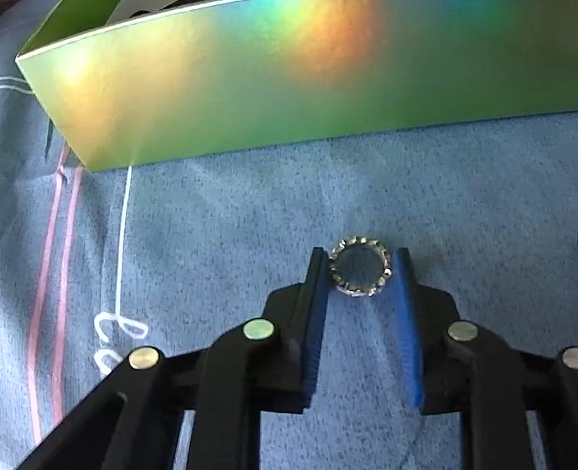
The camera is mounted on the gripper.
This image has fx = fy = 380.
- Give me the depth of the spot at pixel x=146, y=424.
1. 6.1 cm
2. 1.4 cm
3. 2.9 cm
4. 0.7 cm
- 1.
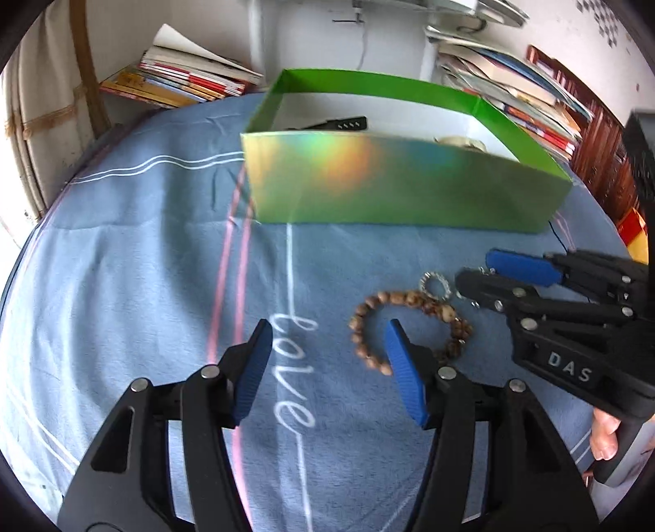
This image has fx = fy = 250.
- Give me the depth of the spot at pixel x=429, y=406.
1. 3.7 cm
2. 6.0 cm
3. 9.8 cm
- 2.
